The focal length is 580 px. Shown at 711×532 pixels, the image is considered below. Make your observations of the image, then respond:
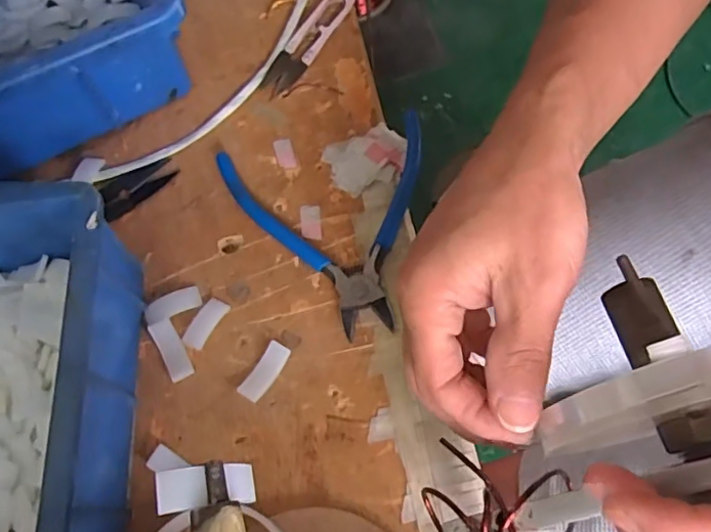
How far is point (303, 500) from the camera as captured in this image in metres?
0.285

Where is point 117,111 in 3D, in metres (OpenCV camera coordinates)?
(-0.153, -0.100, 0.373)

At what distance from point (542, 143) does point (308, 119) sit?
0.192 metres

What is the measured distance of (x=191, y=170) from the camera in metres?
0.371

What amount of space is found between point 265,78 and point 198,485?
287 millimetres

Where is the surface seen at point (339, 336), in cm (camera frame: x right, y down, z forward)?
(-0.9, 3.9, 31.8)

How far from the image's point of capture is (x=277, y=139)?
0.375 m

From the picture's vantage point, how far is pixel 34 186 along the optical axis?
27.3 centimetres

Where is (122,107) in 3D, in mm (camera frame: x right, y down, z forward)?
(-150, -102, 374)

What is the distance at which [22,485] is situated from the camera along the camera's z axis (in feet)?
0.897

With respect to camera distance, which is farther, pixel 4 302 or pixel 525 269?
pixel 4 302

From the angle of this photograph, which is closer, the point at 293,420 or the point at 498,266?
the point at 498,266

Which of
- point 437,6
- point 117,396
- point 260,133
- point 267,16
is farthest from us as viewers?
point 437,6

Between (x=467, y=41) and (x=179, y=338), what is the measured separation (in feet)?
3.681

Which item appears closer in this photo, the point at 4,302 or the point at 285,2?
the point at 4,302

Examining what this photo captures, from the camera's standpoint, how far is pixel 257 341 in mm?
322

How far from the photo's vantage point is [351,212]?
35.1 centimetres

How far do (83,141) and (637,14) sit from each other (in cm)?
33.0

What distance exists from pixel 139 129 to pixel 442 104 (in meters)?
0.974

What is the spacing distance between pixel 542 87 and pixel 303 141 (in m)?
0.175

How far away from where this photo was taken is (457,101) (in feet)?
4.143

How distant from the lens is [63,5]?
0.431 m

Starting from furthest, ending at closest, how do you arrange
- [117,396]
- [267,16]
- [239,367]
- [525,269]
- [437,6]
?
[437,6]
[267,16]
[239,367]
[117,396]
[525,269]
